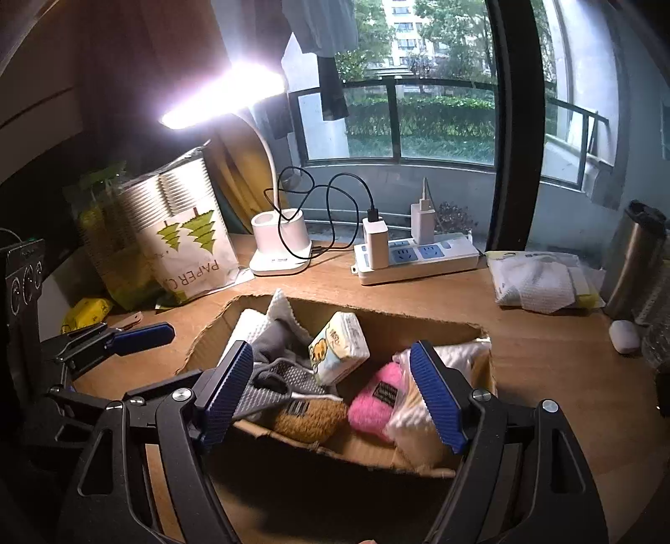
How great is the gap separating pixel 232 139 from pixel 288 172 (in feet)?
0.383

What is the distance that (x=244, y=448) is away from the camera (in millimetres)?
197

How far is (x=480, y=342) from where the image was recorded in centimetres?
17.7

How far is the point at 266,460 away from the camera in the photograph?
0.614 feet

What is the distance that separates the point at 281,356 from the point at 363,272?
0.170 meters

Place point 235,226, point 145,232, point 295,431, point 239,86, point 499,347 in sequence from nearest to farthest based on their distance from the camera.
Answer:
point 295,431, point 239,86, point 499,347, point 145,232, point 235,226

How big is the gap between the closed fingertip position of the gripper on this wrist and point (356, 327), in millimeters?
100

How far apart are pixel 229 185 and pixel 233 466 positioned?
0.441 metres

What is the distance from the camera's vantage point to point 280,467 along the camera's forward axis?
0.181 metres

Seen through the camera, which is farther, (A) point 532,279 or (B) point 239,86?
(A) point 532,279

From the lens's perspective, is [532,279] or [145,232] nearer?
[532,279]

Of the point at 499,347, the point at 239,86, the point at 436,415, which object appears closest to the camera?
the point at 436,415

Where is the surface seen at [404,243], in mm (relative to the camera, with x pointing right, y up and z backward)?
(113, 46, -390)

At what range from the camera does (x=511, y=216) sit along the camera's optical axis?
1.251 feet

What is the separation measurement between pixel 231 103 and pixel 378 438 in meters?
0.372

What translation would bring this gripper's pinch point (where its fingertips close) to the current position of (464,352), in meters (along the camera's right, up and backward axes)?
(0.098, -0.022, -0.038)

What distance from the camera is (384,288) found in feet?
1.180

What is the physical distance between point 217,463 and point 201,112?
1.232ft

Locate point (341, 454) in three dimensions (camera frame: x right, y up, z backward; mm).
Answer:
(8, -158, -183)

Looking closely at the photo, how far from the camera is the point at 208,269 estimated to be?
1.219ft

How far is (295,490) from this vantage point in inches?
6.38

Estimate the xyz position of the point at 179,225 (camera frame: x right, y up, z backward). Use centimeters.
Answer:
(-21.9, 6.8, -31.9)

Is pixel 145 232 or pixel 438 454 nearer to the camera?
pixel 438 454

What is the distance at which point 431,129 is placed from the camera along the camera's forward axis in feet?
1.365

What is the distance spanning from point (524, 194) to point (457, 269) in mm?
201

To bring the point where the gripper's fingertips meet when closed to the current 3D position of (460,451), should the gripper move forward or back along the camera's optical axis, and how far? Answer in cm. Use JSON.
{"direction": "back", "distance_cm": 7.0}

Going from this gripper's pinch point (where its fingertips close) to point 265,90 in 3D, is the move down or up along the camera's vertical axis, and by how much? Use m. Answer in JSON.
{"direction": "up", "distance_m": 0.233}
